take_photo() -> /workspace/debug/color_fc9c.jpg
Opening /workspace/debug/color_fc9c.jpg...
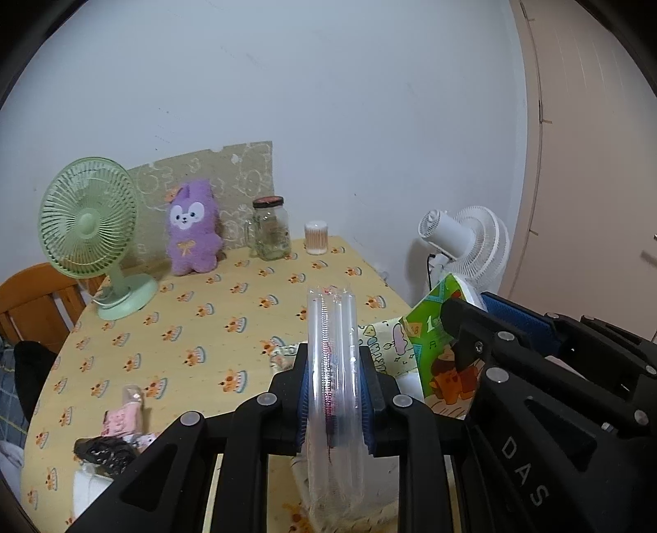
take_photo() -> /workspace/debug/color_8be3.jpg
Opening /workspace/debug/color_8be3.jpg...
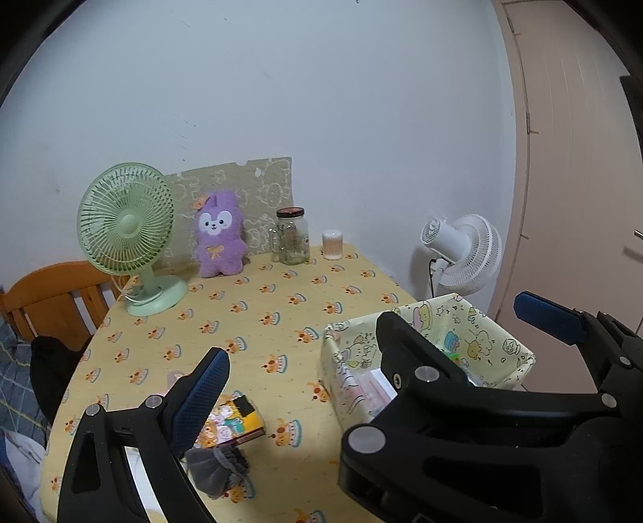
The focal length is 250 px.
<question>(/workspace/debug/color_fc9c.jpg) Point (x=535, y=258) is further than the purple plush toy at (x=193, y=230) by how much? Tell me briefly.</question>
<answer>My estimate is 14 inches.</answer>
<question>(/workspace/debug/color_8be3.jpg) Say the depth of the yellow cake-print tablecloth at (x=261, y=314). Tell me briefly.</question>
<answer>The camera is 18 inches from the yellow cake-print tablecloth at (x=261, y=314).</answer>
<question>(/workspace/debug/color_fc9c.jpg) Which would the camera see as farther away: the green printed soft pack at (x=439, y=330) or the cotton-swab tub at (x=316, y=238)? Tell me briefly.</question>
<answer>The cotton-swab tub is the farther one.</answer>
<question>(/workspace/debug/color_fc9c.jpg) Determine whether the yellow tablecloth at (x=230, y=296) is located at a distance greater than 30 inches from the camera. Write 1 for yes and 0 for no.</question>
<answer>0</answer>
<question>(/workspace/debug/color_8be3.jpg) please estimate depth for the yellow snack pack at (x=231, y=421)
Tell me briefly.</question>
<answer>It's about 9 inches away.</answer>
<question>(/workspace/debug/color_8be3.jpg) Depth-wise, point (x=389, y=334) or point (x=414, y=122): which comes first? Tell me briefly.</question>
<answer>Going with point (x=389, y=334).</answer>
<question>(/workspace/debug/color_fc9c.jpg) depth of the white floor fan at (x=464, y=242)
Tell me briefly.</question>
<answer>25 inches, roughly.</answer>
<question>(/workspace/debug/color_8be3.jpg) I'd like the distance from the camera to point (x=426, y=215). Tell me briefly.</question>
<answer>Roughly 33 inches.</answer>
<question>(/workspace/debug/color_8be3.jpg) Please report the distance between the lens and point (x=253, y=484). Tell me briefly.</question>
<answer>Roughly 7 inches from the viewpoint.</answer>
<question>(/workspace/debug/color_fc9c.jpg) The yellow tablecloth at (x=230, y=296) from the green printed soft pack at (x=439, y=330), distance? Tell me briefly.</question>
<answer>~16 inches</answer>
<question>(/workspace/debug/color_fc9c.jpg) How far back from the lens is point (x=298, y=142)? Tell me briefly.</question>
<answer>Around 22 inches.</answer>
